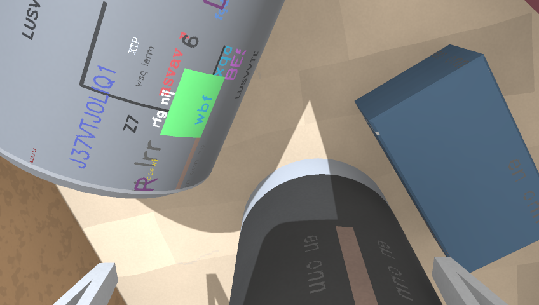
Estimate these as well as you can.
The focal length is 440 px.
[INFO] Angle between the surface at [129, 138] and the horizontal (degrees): 26
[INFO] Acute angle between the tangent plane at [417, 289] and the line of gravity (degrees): 0
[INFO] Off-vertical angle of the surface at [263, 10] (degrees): 30
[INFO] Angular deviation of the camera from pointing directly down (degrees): 20
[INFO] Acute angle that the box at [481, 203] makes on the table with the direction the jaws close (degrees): 59
